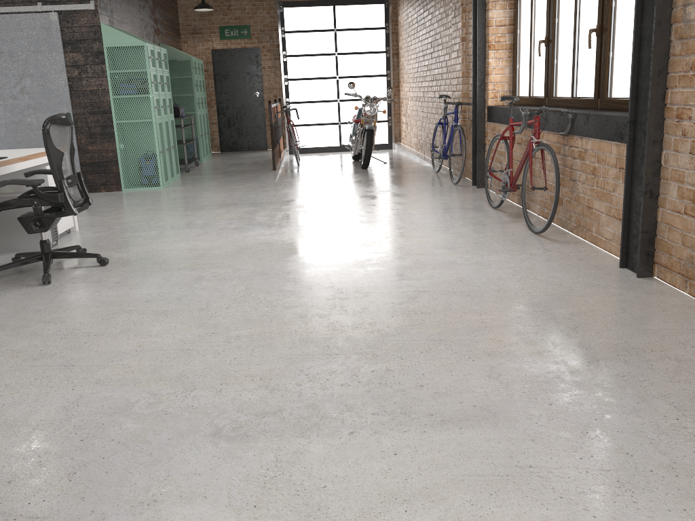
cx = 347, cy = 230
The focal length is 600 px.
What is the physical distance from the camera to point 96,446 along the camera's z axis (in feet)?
6.73

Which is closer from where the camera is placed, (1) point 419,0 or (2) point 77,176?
(2) point 77,176

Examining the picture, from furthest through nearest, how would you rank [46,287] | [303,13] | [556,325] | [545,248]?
[303,13] > [545,248] > [46,287] > [556,325]

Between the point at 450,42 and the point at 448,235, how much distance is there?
4225 mm

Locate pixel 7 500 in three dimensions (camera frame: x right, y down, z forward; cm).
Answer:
(-101, 81, 179)

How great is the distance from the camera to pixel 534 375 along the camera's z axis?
2.41 meters

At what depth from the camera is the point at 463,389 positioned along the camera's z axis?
232 cm

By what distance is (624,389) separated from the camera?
227cm

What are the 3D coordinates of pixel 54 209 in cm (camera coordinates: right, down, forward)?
(-200, -14, 410)

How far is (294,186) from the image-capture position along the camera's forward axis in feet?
25.0

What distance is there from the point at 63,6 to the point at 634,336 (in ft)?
24.0

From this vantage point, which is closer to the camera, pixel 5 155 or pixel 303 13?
pixel 5 155

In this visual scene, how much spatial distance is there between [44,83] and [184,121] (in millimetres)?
3339

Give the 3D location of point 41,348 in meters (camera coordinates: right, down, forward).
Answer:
(-1.48, 0.57, 2.90)

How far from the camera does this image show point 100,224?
5791mm

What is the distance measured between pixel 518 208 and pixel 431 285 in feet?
7.88

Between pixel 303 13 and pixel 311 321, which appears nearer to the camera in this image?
pixel 311 321

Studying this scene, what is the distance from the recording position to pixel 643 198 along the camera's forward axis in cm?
341

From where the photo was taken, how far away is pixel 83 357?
2775 millimetres

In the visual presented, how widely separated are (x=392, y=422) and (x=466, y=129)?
5.84 metres

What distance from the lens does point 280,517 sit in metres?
1.66

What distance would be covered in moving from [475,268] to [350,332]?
1247 millimetres

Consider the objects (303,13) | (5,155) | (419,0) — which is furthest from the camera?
(303,13)
